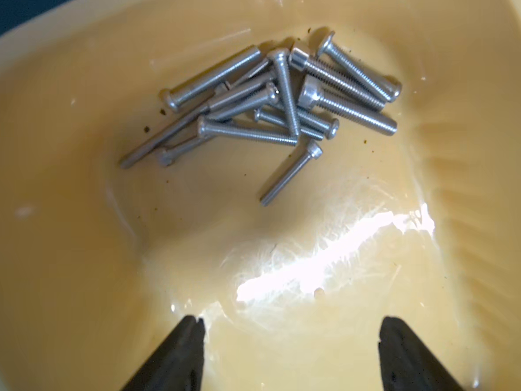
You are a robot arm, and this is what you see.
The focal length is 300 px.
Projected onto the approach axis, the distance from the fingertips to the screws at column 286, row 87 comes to 6 centimetres.
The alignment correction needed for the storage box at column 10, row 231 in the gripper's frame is 8 centimetres left and 4 centimetres up.
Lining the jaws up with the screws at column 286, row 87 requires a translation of 0 centimetres left and 6 centimetres up.
